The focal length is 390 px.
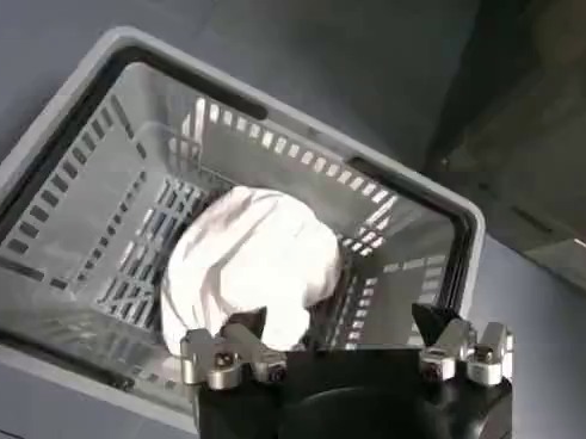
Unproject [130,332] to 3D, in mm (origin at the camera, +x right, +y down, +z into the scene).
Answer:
(-220, 154, 554)

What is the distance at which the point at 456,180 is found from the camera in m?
0.701

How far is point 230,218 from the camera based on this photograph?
1.851 ft

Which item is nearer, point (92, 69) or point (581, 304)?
point (92, 69)

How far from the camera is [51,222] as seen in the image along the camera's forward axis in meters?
0.425

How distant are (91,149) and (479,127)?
1.830 feet

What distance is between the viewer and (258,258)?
21.29 inches

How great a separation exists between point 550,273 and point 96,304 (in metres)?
0.813

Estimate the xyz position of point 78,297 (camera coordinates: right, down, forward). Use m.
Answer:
(-0.271, 0.099, 0.519)

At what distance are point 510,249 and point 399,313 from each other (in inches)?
15.33

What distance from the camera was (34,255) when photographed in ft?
1.371

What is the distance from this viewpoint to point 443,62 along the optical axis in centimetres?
82.3

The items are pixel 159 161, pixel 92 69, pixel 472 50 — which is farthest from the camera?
pixel 472 50

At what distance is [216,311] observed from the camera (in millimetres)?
536

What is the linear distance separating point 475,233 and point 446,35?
23.59 inches

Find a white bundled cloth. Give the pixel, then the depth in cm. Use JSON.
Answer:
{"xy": [254, 269], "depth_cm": 53.7}

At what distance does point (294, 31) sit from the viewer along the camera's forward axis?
77.2cm

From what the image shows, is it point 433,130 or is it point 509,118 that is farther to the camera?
point 433,130
